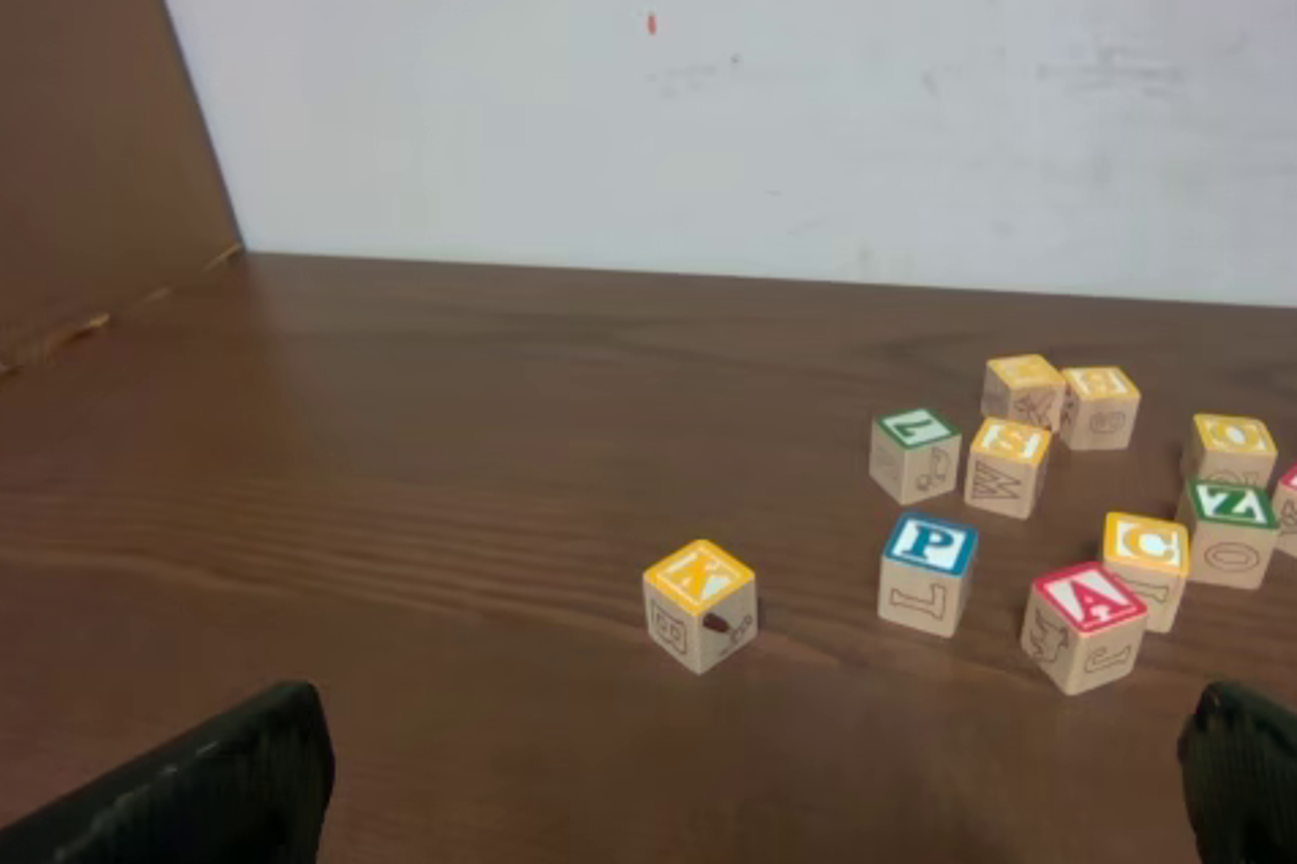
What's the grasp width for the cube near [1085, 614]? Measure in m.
0.043

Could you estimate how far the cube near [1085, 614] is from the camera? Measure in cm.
29.6

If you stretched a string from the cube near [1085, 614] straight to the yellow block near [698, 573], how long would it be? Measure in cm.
13.3

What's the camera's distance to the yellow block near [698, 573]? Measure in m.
0.318

